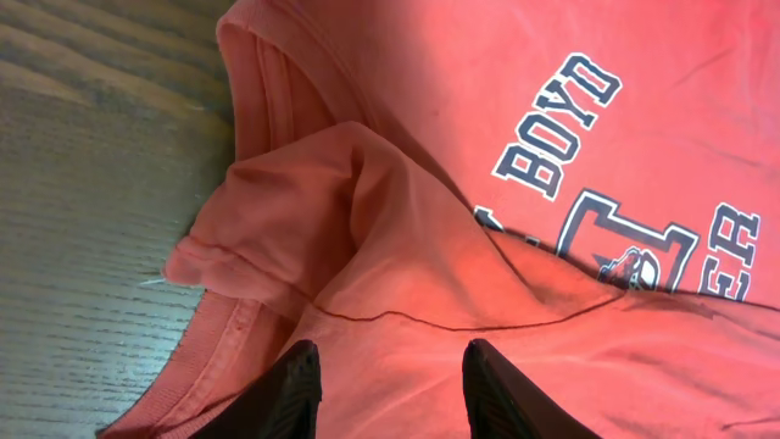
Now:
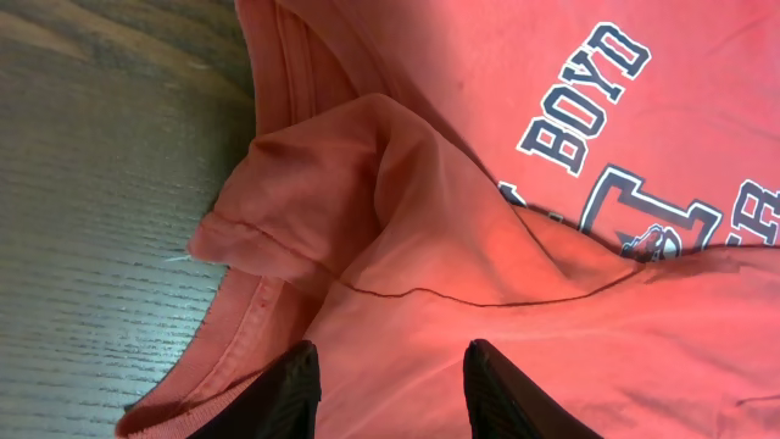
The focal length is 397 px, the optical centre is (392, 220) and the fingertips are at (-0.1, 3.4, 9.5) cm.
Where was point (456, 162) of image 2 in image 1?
[428, 188]
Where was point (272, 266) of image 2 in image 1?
[248, 289]
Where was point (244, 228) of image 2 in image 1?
[220, 252]
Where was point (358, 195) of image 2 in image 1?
[334, 219]
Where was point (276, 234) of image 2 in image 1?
[251, 258]
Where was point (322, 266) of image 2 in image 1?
[296, 289]
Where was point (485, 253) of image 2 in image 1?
[458, 277]
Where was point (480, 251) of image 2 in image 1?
[452, 275]
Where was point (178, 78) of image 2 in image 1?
[176, 120]
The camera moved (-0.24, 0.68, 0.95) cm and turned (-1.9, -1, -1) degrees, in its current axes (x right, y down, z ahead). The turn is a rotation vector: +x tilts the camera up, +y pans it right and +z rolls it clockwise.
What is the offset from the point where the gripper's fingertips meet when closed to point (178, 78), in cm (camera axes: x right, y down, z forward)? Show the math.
Same point in image 1: (176, 120)
Lens distortion: small
With the camera's turn undone = (176, 120) rotated by (1.9, 1, 1) degrees = (185, 103)
Shift in y = 103 − 78 = 25 px
Pixels from centre = 103 − 220 = -117 px
Depth = (focal length × move down − pixels from centre × move ahead) ÷ shift = (397 × 0.68 − (-117) × 0.95) ÷ 25 = (269.96 − (-111.15)) ÷ 25 = 381.11 ÷ 25 = 15.2 cm
Right of the camera = (x − centre x) × depth ÷ focal length = (178 − 392) × 15.2 ÷ 397 = -8.2 cm
Down from the camera = (y − centre y) × depth ÷ focal length = (78 − 220) × 15.2 ÷ 397 = -5.4 cm
Offset = (right, down, depth) − fingertips = (-8.2, -5.4, 15.2) − (-0.1, 3.4, 9.5) = (-8.1, -8.8, 5.7) cm
Is that point where the fingertips would close? no
